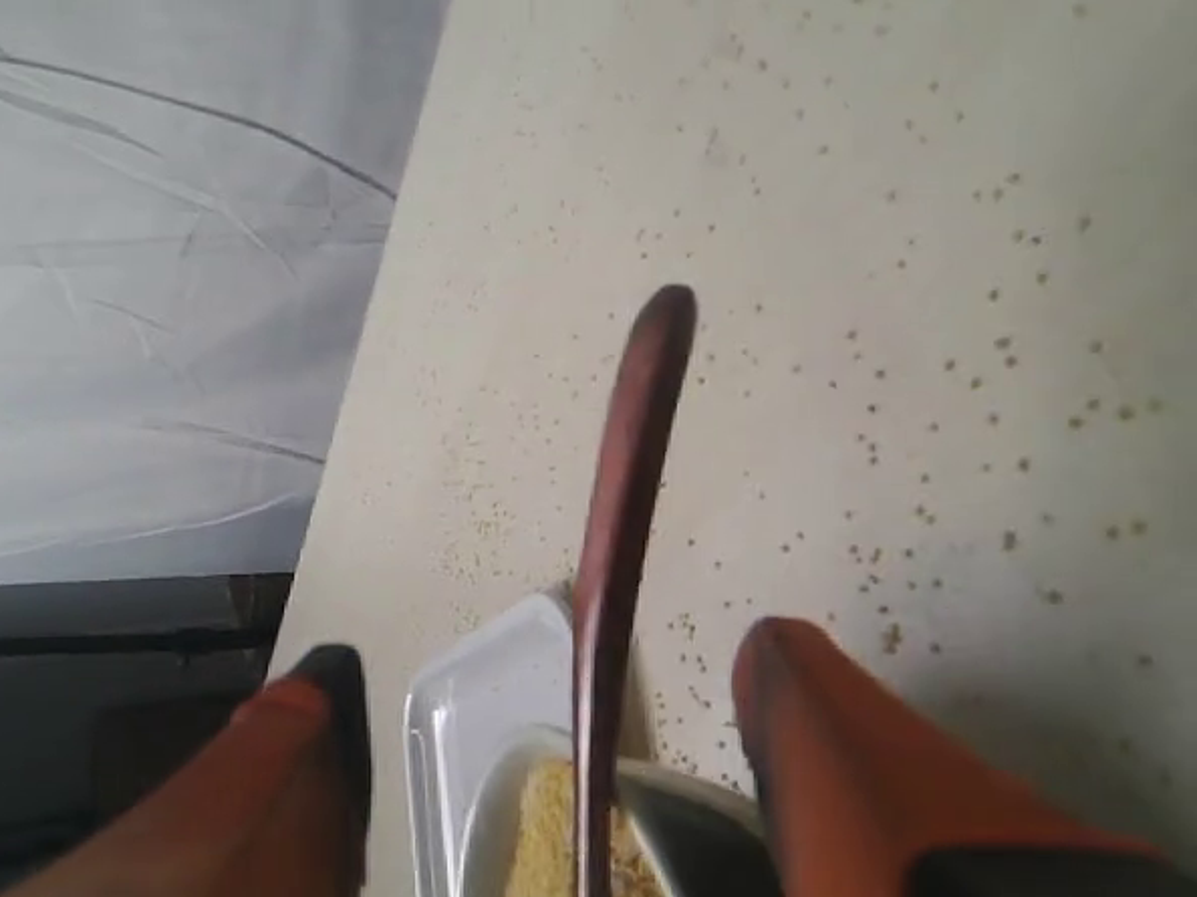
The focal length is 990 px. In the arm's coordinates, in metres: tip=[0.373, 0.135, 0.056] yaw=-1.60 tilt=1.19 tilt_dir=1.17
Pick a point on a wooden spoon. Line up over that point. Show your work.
Wooden spoon: pixel (599, 740)
Where the gripper would land: (1035, 671)
Error right in the image ≈ -0.021 m
Error up in the image ≈ -0.011 m
Image right, in the arm's axes = (cos(yaw), sin(yaw)) = (cos(-1.60), sin(-1.60)) = (-0.029, -1.000)
Image up, in the arm's axes = (-sin(yaw), cos(yaw)) = (1.000, -0.029)
Move = error right × image right + error up × image up = -0.021 × (-0.029, -1.000) + (-0.011) × (1.000, -0.029) = (-0.010, 0.021) m
Target = tip + move = (0.373, 0.135) + (-0.010, 0.021) = (0.363, 0.156) m
Length of the move = √((-0.010)² + 0.021²) = 0.023 m
Lined up already (within 0.02 m)? 0.023 ≥ 0.02, so no
